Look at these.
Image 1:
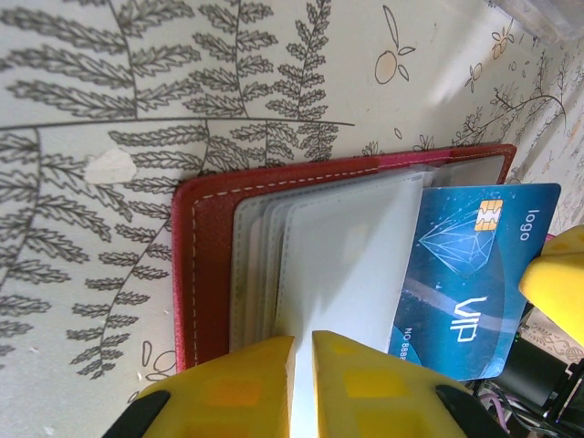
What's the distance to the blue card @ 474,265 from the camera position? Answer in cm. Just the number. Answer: 12.6
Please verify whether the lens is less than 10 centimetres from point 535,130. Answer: No.
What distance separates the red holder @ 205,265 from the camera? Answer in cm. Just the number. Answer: 7.2
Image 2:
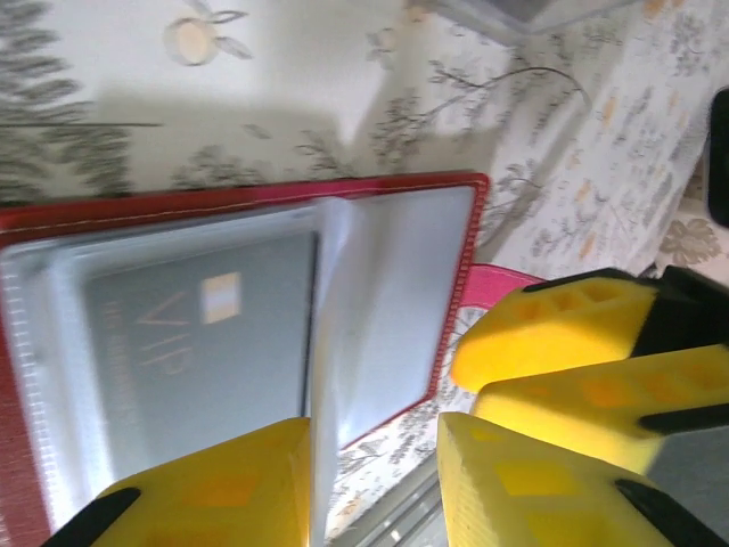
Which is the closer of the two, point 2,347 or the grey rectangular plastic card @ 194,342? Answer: point 2,347
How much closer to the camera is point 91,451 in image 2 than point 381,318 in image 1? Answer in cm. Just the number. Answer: 3.3
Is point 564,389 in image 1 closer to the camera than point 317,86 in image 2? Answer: No.
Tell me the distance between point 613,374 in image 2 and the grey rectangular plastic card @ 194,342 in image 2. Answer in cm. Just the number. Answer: 9.8
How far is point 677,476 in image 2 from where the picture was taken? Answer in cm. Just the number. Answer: 9.1
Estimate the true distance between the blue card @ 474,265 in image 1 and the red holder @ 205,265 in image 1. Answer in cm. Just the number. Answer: 9.9
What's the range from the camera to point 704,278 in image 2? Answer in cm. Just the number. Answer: 14.5
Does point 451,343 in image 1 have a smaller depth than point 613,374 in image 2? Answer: No.
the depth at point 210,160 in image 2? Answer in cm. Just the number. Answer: 9.2
